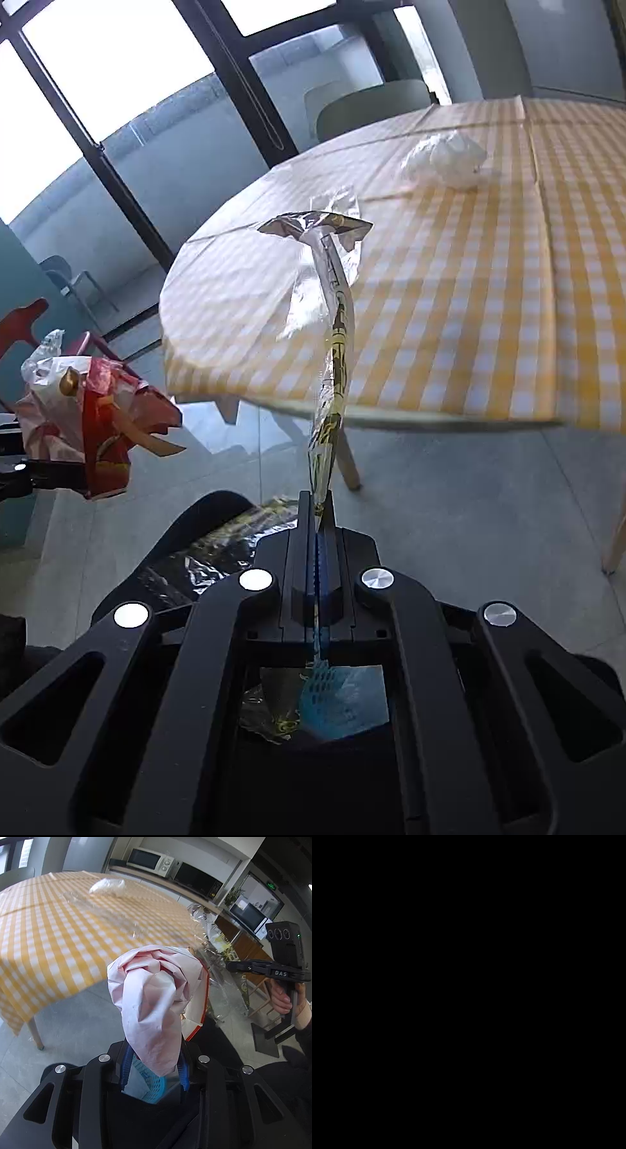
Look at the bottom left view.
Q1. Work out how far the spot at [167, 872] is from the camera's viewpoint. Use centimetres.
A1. About 106.4 cm from the camera.

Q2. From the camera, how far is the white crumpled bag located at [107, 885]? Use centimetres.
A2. I'd say 27.9 cm.

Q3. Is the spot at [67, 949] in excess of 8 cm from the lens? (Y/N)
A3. Y

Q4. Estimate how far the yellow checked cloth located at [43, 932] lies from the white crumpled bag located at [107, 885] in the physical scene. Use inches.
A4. Best guess: 8.8 in.

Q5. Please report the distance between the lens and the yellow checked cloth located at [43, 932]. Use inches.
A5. Roughly 5.9 in.

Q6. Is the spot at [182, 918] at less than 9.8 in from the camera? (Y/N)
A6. N

